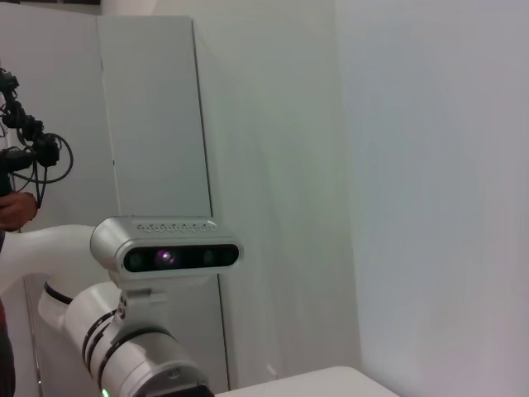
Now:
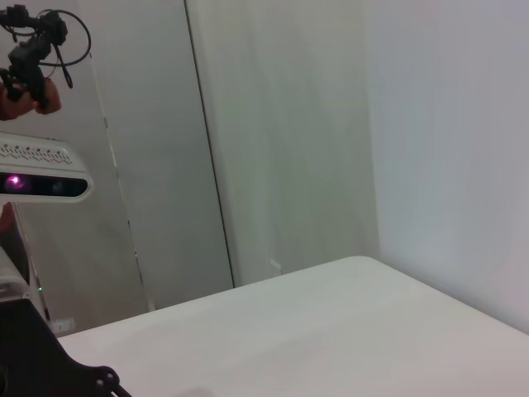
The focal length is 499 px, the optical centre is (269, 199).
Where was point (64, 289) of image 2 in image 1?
[61, 384]
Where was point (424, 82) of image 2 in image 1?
[394, 220]
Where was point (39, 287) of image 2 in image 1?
[38, 381]
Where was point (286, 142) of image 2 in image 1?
[286, 252]
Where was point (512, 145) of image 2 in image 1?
[461, 278]
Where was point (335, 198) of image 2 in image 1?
[329, 308]
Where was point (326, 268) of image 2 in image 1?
[313, 376]
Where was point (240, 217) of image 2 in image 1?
[240, 319]
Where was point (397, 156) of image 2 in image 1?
[375, 278]
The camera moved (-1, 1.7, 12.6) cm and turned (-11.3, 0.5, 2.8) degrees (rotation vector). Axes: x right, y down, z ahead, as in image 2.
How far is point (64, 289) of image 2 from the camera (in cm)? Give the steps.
Same point in image 1: (61, 384)
Lens distortion: small
Corrected for the turn = (61, 384) rotated by (11.3, -0.5, -2.8) degrees = (73, 288)
Parallax in x = 73 - 64 = 9 px, too small to triangulate
Depth: about 203.1 cm
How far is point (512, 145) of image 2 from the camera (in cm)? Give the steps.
Same point in image 1: (461, 278)
Lens distortion: small
Corrected for the turn = (461, 278) rotated by (11.3, -0.5, -2.8) degrees = (455, 170)
Parallax in x = 455 - 512 = -57 px
Pixels from centre = 455 - 269 = 186 px
Depth = (focal length * move right - pixels from centre * move ahead) / parallax = (499 * (-1) - 186 * 12.6) / (-57) = (-499 - 2343.6) / (-57) = -2842.6 / (-57) = 49.9 cm
